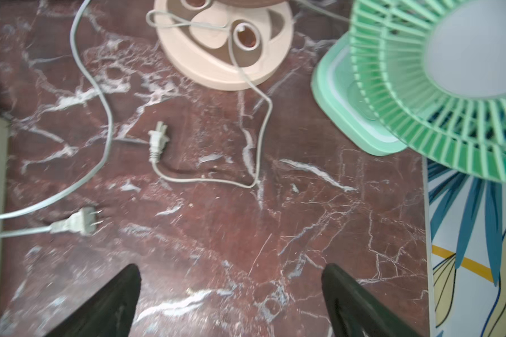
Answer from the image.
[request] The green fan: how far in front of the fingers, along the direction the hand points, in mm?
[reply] 103
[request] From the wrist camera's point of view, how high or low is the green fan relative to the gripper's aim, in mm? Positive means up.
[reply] +98
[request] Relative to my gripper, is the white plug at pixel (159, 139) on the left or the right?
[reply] left
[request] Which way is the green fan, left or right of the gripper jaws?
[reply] right
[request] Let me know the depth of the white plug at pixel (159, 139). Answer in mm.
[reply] 248
